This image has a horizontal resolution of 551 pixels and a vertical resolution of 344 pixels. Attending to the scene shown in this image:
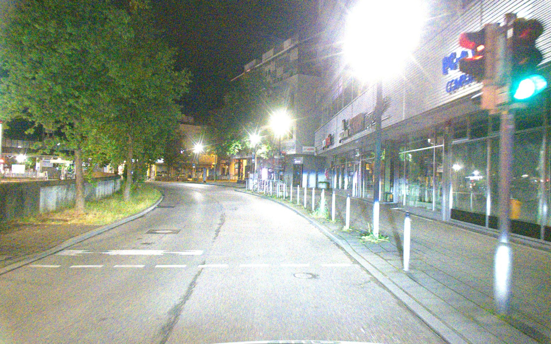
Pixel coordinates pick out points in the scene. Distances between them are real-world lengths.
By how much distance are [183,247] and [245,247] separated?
1.31m

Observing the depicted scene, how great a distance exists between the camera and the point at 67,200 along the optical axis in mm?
17247

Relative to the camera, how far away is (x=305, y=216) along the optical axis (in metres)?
16.4

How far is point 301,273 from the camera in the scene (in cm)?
718

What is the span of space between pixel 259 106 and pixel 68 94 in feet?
105

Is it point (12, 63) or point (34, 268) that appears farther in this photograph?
point (12, 63)

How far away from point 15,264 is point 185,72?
1661 cm

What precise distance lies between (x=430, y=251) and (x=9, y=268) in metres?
7.38

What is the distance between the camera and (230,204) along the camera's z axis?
23.4m

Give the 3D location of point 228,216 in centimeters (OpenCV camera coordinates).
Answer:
(-193, 167, 1728)

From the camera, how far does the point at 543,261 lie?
8.07 meters

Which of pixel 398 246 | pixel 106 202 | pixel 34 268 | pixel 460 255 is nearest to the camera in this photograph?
pixel 34 268

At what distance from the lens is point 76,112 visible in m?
13.9

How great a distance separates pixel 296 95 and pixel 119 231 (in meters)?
36.1

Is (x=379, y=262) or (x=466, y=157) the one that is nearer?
(x=379, y=262)

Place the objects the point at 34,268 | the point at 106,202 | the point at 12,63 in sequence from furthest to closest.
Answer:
the point at 106,202, the point at 12,63, the point at 34,268

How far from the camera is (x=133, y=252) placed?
30.0 ft

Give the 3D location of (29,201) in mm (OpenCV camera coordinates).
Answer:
(-7390, 905, 13655)

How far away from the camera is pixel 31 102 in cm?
1356

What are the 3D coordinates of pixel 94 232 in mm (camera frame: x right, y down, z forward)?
(-4545, 1470, 11339)

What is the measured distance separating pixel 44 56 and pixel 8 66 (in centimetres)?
97

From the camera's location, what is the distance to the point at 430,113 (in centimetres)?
1314

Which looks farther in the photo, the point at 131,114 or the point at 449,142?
the point at 131,114
